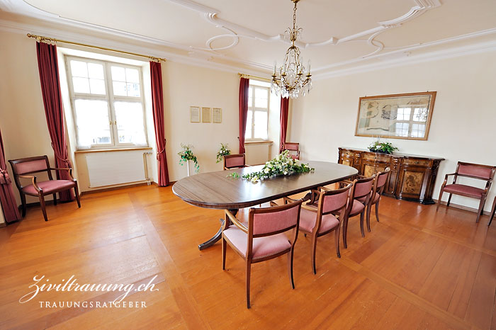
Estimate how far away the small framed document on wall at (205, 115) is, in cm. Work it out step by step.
Edges: (206, 107), (206, 123)
Physical size ≈ 37.8 cm
Size in pixels = 123 - 107 = 16 px
Focal length ≈ 200 px
Distance from the camera = focal length · physical size / size in pixels = 200 · 37.8 / 16 = 472.5 cm
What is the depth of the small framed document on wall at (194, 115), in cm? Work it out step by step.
Edges: (195, 106), (195, 122)
Physical size ≈ 38.2 cm
Size in pixels = 122 - 106 = 16 px
Distance from the camera = focal length · physical size / size in pixels = 200 · 38.2 / 16 = 477.5 cm
